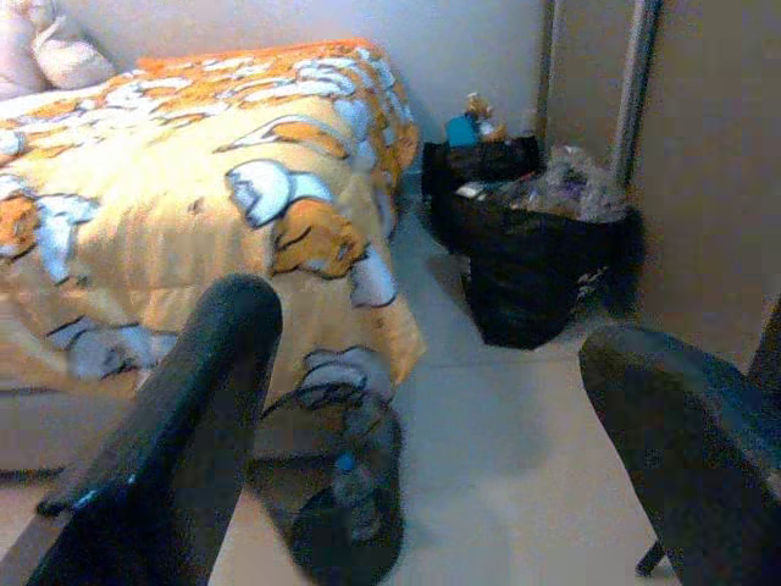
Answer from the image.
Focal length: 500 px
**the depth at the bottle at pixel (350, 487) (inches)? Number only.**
30.9

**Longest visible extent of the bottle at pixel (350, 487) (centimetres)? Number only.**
13.7

